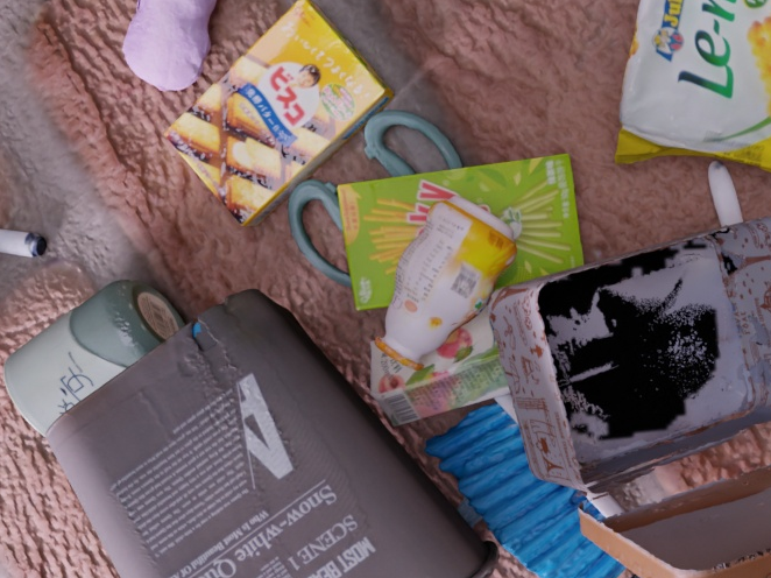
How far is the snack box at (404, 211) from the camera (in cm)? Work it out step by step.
Edges: (345, 248), (578, 216)
Actual size ≈ 15.8 cm
Size in pixels = sqrt((578 - 345)^2 + (248 - 216)^2) = 235 px
Focal length ≈ 1070 px
Depth = focal length * actual size / size in pixels = 1070 * 15.8 / 235 = 71.9 cm
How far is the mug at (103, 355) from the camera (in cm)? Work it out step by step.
Edges: (13, 406), (159, 293)
Actual size ≈ 13.1 cm
Size in pixels = sqrt((159 - 13)^2 + (406 - 293)^2) = 185 px
Depth = focal length * actual size / size in pixels = 1070 * 13.1 / 185 = 75.8 cm
